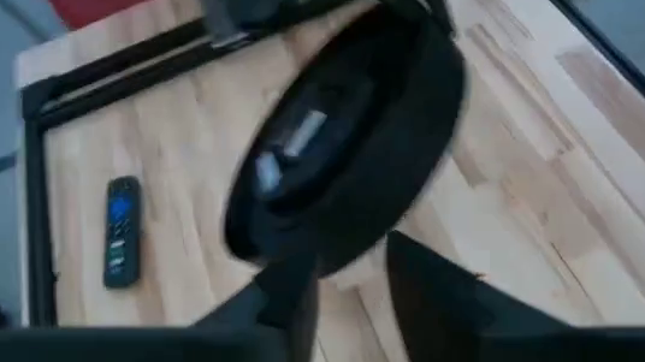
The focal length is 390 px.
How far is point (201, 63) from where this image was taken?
0.632 meters

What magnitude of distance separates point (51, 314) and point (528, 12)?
2.553 feet

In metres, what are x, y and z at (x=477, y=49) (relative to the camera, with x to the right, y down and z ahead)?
(0.224, -0.190, 0.566)

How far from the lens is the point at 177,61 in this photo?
0.626 metres

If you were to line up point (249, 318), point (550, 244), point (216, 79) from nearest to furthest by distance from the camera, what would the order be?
1. point (249, 318)
2. point (550, 244)
3. point (216, 79)

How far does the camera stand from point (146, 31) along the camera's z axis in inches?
26.67

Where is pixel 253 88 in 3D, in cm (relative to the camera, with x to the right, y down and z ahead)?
(-10.5, -14.0, 59.2)

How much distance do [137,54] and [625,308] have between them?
73.8 centimetres

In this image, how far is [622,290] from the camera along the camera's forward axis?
1.280ft

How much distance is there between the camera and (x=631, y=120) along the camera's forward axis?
472 millimetres

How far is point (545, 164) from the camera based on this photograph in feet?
1.534

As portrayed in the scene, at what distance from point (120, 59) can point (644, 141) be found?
2.474ft

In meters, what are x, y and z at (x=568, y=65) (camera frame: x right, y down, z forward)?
(0.332, -0.156, 0.524)

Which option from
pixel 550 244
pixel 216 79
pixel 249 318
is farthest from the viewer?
pixel 216 79

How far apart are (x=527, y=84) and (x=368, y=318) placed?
1.221 feet

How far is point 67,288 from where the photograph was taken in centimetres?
50.3

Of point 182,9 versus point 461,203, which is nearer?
point 461,203

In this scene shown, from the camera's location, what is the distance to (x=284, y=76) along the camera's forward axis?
0.590 m

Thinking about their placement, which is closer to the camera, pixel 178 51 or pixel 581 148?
pixel 581 148

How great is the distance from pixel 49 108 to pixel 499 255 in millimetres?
705

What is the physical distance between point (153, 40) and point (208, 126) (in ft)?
0.659

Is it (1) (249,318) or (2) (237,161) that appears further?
(2) (237,161)

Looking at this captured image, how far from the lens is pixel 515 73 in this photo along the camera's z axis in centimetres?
53.5
